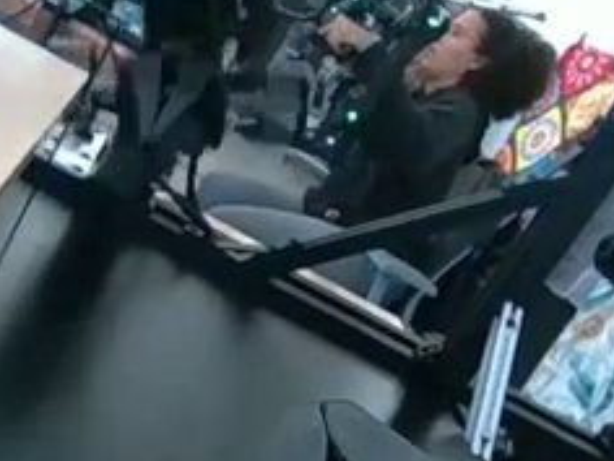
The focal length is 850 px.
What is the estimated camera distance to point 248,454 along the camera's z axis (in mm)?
479

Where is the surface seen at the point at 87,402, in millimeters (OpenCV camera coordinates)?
(-116, 90, 432)

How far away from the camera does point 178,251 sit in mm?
731

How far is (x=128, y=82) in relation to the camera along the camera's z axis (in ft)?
1.838

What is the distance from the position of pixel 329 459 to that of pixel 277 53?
0.528 metres

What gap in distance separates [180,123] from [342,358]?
265 millimetres

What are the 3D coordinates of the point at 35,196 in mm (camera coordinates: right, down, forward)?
(-216, -27, 659)

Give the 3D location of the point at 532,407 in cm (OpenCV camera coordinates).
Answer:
(23.0, 18.3, 87.3)

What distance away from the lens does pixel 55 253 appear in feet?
1.906

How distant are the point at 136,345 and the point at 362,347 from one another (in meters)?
0.331

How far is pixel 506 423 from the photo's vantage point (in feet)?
2.785

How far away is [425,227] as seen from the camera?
81.6cm

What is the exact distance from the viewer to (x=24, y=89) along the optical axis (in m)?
0.348

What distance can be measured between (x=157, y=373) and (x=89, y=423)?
9.3 cm

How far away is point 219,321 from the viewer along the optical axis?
0.645 m

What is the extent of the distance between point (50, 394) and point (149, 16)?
0.273 meters

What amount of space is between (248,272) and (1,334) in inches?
14.05

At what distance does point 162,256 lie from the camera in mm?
697
